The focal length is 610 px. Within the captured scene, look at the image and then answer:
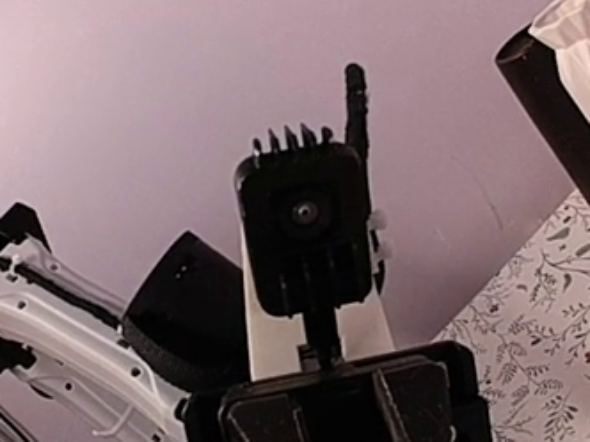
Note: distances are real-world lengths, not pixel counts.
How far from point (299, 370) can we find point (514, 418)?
36.4 cm

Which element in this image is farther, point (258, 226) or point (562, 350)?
point (562, 350)

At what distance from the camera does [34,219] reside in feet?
1.335

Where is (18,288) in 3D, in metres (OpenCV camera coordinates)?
(-0.182, 0.043, 0.369)

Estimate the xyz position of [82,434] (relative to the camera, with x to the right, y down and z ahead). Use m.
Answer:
(-0.281, 0.275, 0.728)

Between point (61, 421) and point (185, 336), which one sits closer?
point (185, 336)

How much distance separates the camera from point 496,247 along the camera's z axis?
769mm

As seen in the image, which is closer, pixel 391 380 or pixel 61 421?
pixel 391 380

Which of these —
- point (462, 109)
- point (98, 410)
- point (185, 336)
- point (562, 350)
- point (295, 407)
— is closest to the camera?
point (295, 407)

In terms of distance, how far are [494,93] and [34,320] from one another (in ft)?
2.002

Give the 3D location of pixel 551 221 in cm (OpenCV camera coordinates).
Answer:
(30.7, -0.2, 68.3)

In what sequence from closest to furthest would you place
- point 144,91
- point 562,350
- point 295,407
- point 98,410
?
point 295,407
point 98,410
point 562,350
point 144,91

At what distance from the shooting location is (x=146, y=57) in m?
0.674

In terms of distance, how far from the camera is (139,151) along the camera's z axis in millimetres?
690

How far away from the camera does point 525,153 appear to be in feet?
2.480

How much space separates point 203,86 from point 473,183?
1.173ft

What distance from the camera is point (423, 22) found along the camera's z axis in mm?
712

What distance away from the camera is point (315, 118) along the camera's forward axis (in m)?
0.712

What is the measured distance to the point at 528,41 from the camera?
51.3 centimetres

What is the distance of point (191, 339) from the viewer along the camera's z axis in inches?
10.27

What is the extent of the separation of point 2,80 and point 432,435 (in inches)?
26.31

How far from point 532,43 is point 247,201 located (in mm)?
428

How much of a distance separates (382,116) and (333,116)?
0.203 ft
